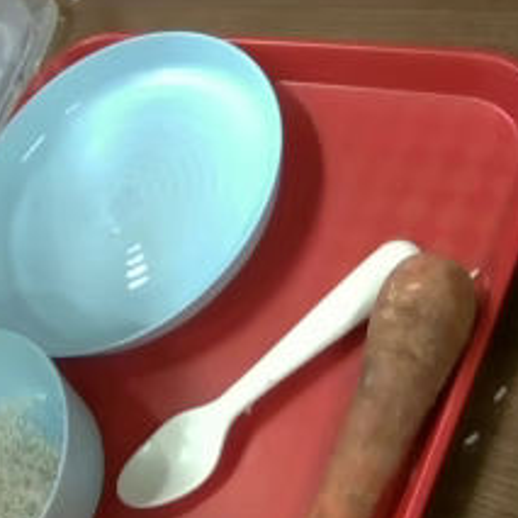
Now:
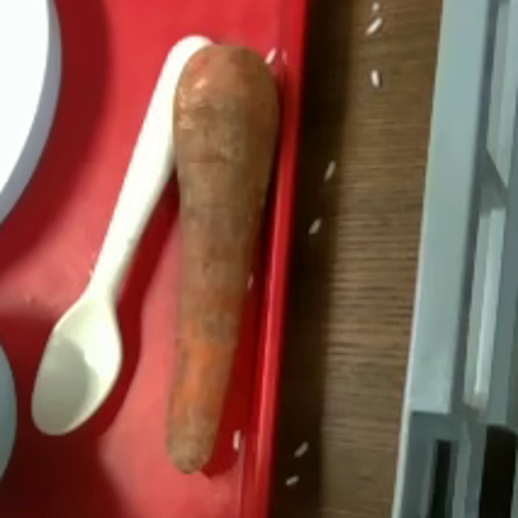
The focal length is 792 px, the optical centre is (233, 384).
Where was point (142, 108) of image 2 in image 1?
[338, 275]
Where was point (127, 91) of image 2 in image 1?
[326, 254]
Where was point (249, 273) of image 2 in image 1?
[401, 461]
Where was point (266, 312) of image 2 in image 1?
[406, 502]
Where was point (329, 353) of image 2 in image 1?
out of view
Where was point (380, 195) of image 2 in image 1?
out of view
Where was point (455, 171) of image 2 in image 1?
out of view
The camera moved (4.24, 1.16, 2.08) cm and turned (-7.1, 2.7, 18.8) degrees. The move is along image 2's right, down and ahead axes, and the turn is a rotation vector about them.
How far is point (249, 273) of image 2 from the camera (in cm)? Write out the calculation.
Match in image 1: (401, 461)
Lens distortion: small
With the camera's turn undone = (401, 461) rotated by (7.1, -2.7, -18.8) degrees = (363, 312)
Parallax in x = 363 - 249 = 114 px
Pixels from centre = 363 - 233 = 130 px
Depth = (focal length * move right - pixels from centre * move ahead) / parallax = (792 * 4.24 - 130 * 2.08) / 114 = (3358.08 - 270.4) / 114 = 3087.68 / 114 = 27.1 cm
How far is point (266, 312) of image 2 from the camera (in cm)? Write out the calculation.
Match in image 1: (406, 502)
Lens distortion: small
With the camera's turn undone = (406, 502) rotated by (7.1, -2.7, -18.8) degrees = (379, 349)
Parallax in x = 379 - 266 = 113 px
Pixels from centre = 379 - 233 = 146 px
Depth = (focal length * move right - pixels from centre * move ahead) / parallax = (792 * 4.24 - 146 * 2.08) / 113 = (3358.08 - 303.68) / 113 = 3054.4 / 113 = 27.0 cm
